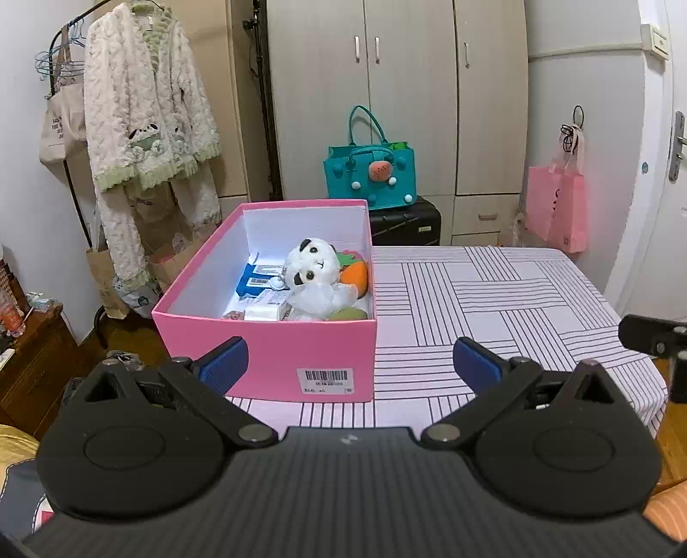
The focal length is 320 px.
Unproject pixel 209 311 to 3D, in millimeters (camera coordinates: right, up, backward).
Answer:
(-170, -57, -369)

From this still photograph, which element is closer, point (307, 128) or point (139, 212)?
point (307, 128)

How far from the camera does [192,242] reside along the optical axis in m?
1.099

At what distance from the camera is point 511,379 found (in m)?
0.082

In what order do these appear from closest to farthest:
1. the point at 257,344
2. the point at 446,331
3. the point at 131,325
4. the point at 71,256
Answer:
the point at 257,344, the point at 446,331, the point at 71,256, the point at 131,325

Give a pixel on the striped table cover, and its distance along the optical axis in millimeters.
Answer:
(493,297), 440 millimeters

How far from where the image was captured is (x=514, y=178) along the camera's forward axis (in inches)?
48.93

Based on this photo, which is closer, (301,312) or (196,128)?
(301,312)

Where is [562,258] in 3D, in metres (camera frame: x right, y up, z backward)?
(0.420, 0.014, -0.529)

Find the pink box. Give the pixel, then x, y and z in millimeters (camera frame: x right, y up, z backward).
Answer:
(275,342), at (-59, -62, -251)

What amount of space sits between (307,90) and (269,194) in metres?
0.568

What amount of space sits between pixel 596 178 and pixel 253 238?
101.3 centimetres

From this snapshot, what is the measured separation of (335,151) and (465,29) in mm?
719

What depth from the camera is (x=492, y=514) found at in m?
0.034

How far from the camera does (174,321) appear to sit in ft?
0.803

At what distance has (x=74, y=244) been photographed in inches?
41.85

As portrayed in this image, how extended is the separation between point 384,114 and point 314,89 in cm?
27.2

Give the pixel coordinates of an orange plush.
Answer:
(355, 274)

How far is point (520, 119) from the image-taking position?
3.644 ft

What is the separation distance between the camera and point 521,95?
1.058m

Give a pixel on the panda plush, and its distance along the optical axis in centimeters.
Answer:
(314,276), 37.6 centimeters
